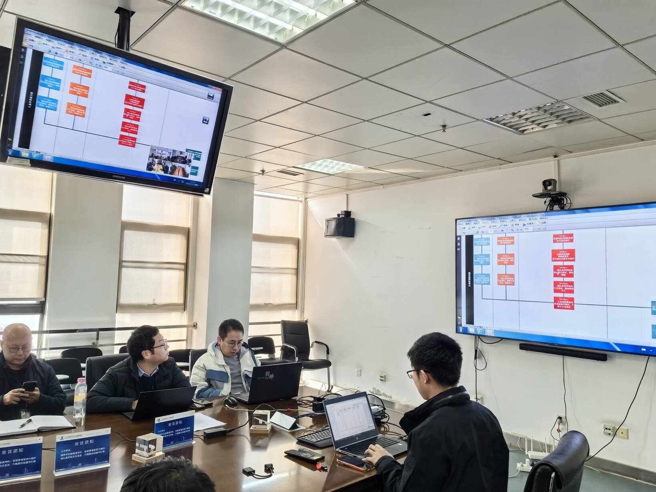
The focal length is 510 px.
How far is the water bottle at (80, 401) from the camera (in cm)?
281.2
